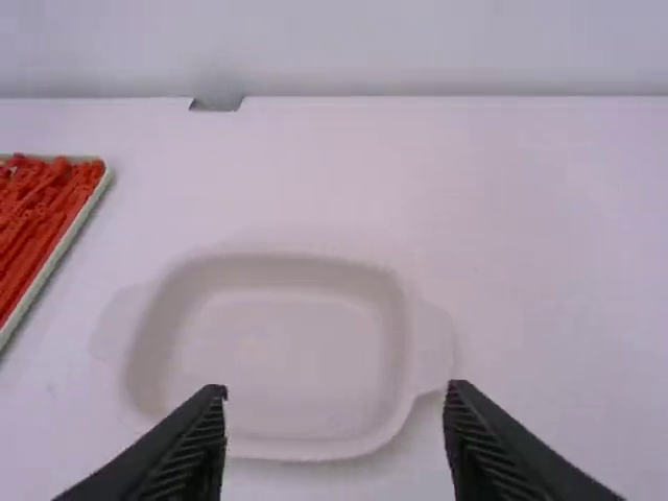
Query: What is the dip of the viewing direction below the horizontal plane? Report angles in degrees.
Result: About 52 deg.
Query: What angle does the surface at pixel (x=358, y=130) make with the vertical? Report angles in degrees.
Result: About 90 deg.
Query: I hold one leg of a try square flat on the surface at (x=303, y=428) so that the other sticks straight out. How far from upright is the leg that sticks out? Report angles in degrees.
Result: About 9 deg.
